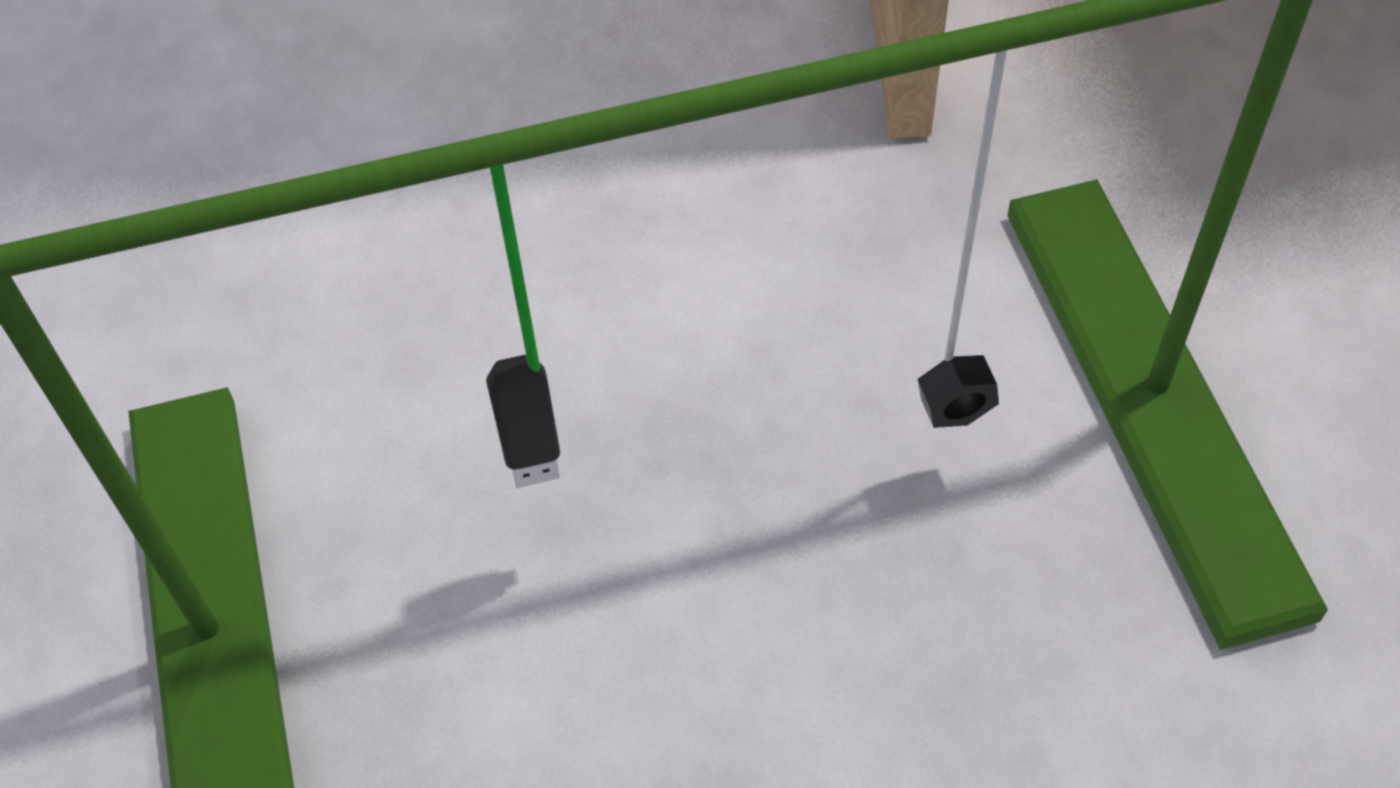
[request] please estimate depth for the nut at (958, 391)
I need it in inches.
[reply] 18.0
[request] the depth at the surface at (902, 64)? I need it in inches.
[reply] 13.9
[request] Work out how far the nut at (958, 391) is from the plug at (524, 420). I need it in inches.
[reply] 4.6
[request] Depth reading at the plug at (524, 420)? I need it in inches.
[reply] 16.7
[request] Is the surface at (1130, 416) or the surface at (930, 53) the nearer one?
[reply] surface at (930, 53)
